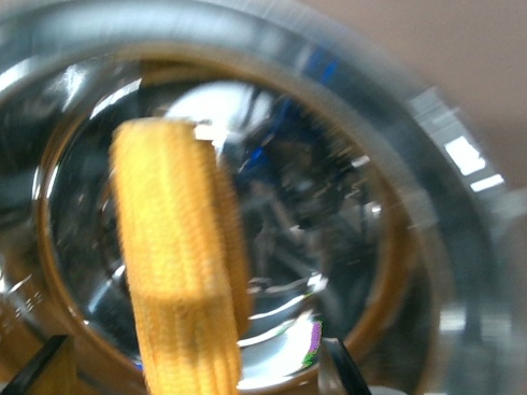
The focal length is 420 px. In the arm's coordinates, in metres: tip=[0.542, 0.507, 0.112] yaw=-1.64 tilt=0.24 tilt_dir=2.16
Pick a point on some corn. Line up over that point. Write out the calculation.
Corn: pixel (176, 280)
Where the gripper would land: (203, 342)
Offset right in the picture ~ -0.011 m
Offset up in the picture ~ 0.026 m
Picture right, in the arm's axes = (cos(yaw), sin(yaw)) = (cos(-1.64), sin(-1.64)) = (-0.069, -0.998)
Picture up, in the arm's axes = (-sin(yaw), cos(yaw)) = (0.998, -0.069)
Move = offset right * picture right + offset up * picture up = -0.011 * (-0.069, -0.998) + 0.026 * (0.998, -0.069) = (0.027, 0.009) m
Target = tip + move = (0.542, 0.507) + (0.027, 0.009) = (0.569, 0.516) m
Length of the move = sqrt(0.027**2 + 0.009**2) = 0.028 m
Lined up before moving (within 0.02 m)? 0.028 >= 0.02, so no
